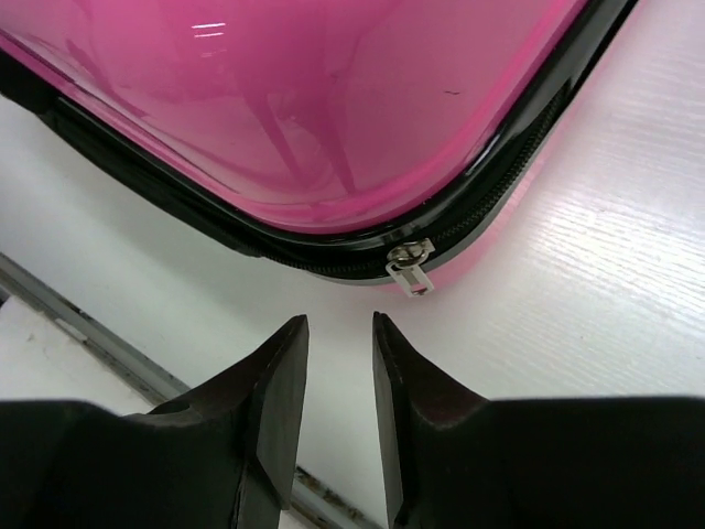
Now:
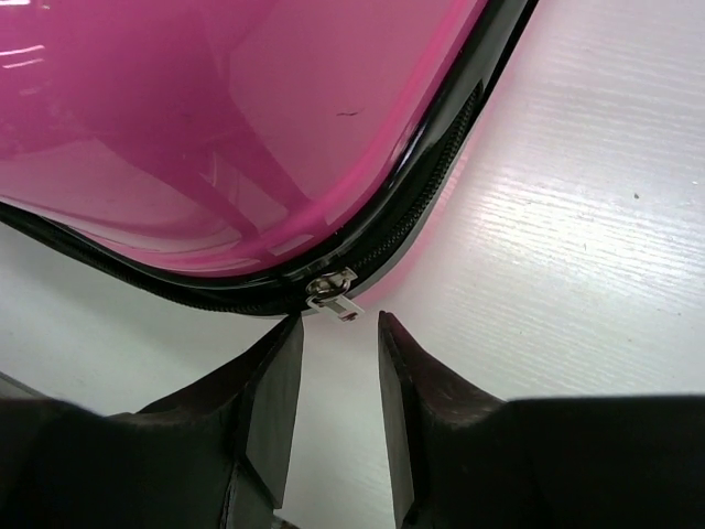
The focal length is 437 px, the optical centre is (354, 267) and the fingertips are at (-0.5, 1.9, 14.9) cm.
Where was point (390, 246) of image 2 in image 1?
[468, 224]
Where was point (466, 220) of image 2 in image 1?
[536, 222]
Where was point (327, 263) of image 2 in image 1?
[409, 232]
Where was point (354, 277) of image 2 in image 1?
[432, 249]
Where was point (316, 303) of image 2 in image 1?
[395, 270]
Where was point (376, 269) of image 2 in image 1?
[452, 246]
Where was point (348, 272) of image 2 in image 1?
[427, 244]
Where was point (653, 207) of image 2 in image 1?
out of view
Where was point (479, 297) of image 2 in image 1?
[542, 297]
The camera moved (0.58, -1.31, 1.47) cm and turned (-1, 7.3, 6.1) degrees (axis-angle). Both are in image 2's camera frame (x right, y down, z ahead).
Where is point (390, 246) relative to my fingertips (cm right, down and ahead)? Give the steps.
Same point in image 1: (468, 224)
Lens distortion: small
Without the rotation = (468, 224) rotated by (1, -7.3, -6.1) degrees = (405, 209)
Shift in y = 209 − 246 = -37 px
Pixels from centre = 209 − 267 = -58 px
Depth = (focal length × move down − pixels from centre × move ahead) ÷ shift = (437 × (-1.31) − (-58) × 1.47) ÷ (-37) = (-572.47 − (-85.26)) ÷ (-37) = -487.21 ÷ (-37) = 13.2 cm
Right of the camera = (x − centre x) × depth ÷ focal length = (390 − 354) × 13.2 ÷ 437 = 1.1 cm
Down from the camera = (y − centre y) × depth ÷ focal length = (246 − 267) × 13.2 ÷ 437 = -0.6 cm
Offset = (right, down, depth) − fingertips = (1.1, -0.6, 13.2) − (-0.5, 1.9, 14.9) = (1.6, -2.5, -1.7) cm
Between the fingers? no
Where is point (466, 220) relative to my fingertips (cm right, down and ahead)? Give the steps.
Same point in image 1: (536, 222)
Lens distortion: small
Without the rotation = (536, 222) rotated by (1, -7.3, -6.1) degrees = (468, 201)
Shift in y = 201 − 220 = -19 px
Pixels from centre = 201 − 267 = -66 px
Depth = (focal length × move down − pixels from centre × move ahead) ÷ shift = (437 × (-1.31) − (-66) × 1.47) ÷ (-19) = (-572.47 − (-97.02)) ÷ (-19) = -475.45 ÷ (-19) = 25.0 cm
Right of the camera = (x − centre x) × depth ÷ focal length = (466 − 354) × 25.0 ÷ 437 = 6.4 cm
Down from the camera = (y − centre y) × depth ÷ focal length = (220 − 267) × 25.0 ÷ 437 = -2.7 cm
Offset = (right, down, depth) − fingertips = (6.4, -2.7, 25.0) − (-0.5, 1.9, 14.9) = (6.9, -4.6, 10.1) cm
Between the fingers? no
